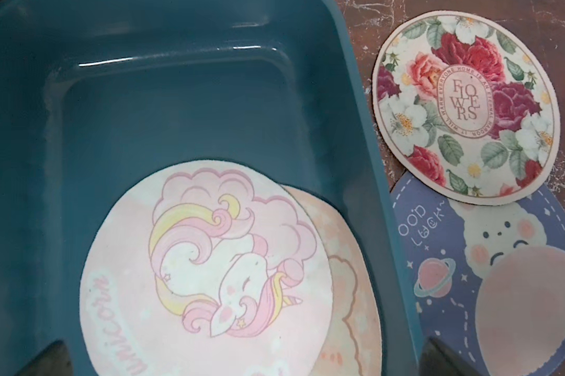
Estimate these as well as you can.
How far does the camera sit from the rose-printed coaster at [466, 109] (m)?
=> 0.321 metres
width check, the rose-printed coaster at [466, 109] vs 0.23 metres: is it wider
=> No
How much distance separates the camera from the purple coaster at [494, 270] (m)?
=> 0.289 metres
